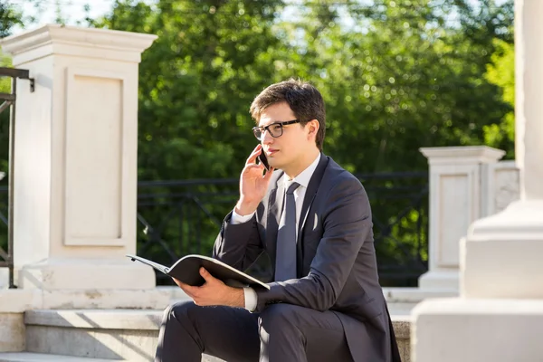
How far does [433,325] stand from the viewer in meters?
3.71

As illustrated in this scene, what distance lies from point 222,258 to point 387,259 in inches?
1162

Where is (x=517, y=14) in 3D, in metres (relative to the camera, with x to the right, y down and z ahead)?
(0.65, -0.44, 4.26)

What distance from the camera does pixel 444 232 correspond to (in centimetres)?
1771

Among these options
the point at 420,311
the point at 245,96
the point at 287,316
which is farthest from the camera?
the point at 245,96

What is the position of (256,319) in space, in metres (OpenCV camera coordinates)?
(-0.06, 0.52, 6.06)

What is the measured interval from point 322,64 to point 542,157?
3761 centimetres

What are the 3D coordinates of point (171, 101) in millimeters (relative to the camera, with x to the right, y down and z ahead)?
(-2087, -1653, 33712)

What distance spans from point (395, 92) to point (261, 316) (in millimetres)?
36031

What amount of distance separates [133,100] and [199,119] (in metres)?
25.1

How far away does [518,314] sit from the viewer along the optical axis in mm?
3649

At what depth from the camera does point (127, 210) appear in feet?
33.1

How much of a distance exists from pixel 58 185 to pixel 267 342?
14.5 ft

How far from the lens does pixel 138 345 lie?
824 cm

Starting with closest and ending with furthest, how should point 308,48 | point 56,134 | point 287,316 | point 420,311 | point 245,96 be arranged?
point 420,311 < point 287,316 < point 56,134 < point 245,96 < point 308,48

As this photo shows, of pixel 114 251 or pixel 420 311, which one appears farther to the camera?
pixel 114 251

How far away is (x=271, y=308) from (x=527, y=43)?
1.74 meters

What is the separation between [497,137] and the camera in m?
39.8

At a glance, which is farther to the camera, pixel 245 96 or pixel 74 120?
pixel 245 96

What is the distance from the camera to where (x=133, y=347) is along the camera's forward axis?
8279mm

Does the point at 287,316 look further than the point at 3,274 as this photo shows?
No

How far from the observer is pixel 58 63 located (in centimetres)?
979

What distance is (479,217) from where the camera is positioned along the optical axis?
17.5m
